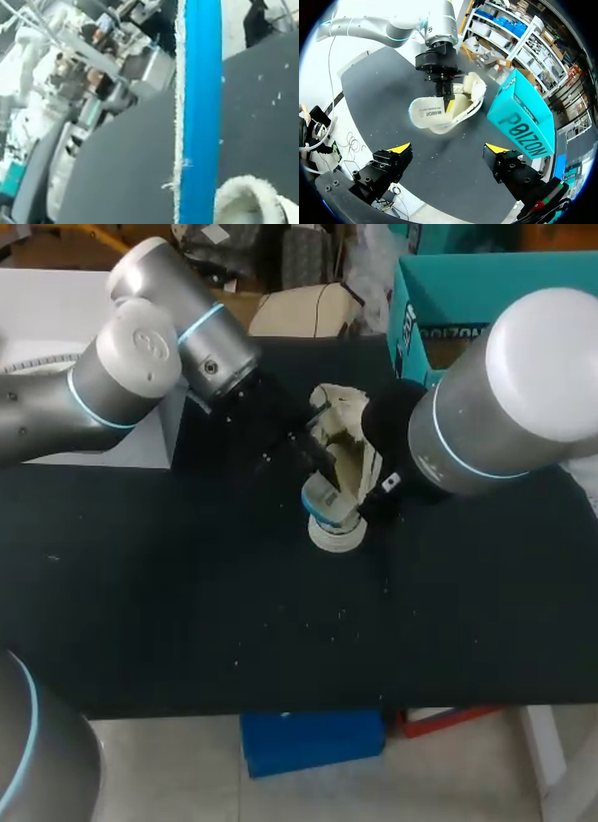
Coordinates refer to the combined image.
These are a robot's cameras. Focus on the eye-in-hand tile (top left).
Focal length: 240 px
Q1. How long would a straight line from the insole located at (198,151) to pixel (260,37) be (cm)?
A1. 109.3 cm.

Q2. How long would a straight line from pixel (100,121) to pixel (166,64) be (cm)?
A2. 144.2 cm.

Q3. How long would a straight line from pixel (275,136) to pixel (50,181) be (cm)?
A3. 113.1 cm.

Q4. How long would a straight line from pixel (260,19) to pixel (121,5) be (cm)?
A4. 161.7 cm.

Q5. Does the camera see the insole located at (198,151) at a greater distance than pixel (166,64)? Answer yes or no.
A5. No.

